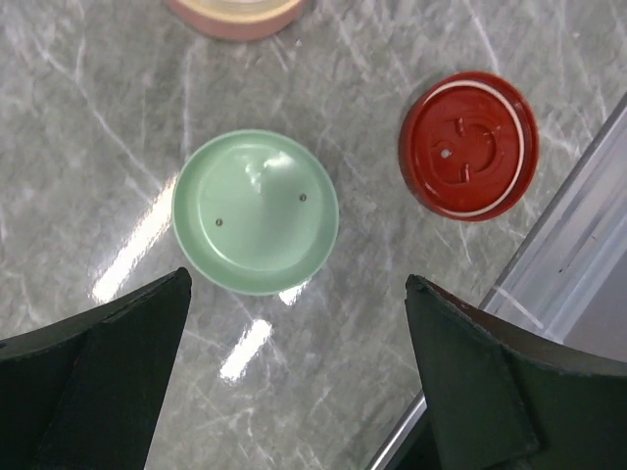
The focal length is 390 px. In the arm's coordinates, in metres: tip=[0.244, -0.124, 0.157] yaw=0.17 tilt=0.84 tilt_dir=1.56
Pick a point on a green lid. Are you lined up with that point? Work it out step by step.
Green lid: at (256, 211)
Where the gripper would land if lowered vertically: (269, 250)
Error right in the picture ≈ -0.010 m
Error up in the picture ≈ 0.028 m
Picture right, in the arm's axes = (cos(yaw), sin(yaw)) = (cos(0.17), sin(0.17)) = (0.986, 0.169)
Picture up, in the arm's axes = (-sin(yaw), cos(yaw)) = (-0.169, 0.986)
Move = error right * picture right + error up * picture up = -0.010 * (0.986, 0.169) + 0.028 * (-0.169, 0.986) = (-0.015, 0.026) m
Target = tip + move = (0.244, -0.124) + (-0.015, 0.026) = (0.229, -0.098) m
Distance to move = sqrt((-0.015)^2 + 0.026^2) = 0.030 m
Lined up (within 0.02 m)? 0.030 >= 0.02, so no
